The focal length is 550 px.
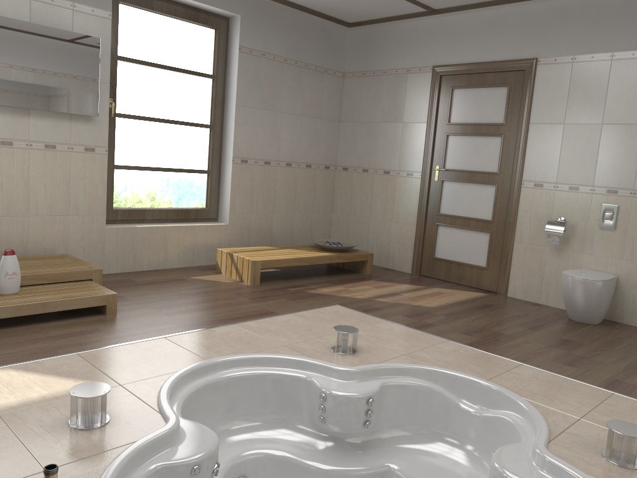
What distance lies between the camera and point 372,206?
6163 millimetres

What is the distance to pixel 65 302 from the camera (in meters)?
3.34

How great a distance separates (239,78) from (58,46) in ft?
5.70

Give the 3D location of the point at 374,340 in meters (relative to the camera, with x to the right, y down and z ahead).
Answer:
(0.35, 0.64, 3.47)

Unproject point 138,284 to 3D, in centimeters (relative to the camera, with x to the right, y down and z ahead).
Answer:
(-144, 37, 442)

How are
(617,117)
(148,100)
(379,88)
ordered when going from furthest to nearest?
(379,88) > (148,100) > (617,117)

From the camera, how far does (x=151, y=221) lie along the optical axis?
513cm

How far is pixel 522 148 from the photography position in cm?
493

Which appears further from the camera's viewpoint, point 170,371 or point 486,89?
point 486,89

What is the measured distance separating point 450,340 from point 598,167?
2.10 metres

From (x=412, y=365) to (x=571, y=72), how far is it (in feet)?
10.1

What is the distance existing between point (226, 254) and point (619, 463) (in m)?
3.55

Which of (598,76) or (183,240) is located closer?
(598,76)

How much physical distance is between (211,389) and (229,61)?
364 centimetres

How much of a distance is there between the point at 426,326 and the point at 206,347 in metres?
1.59

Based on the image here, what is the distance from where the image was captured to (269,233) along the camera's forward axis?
5.94 m

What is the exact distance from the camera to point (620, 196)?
14.4ft

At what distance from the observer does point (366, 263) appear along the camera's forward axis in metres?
5.59

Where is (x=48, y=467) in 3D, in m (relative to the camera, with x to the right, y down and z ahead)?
(-0.64, 0.54, 1.30)

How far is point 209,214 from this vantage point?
5.55 metres

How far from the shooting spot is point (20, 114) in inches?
159

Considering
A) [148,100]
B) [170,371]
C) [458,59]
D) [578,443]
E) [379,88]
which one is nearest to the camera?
[578,443]
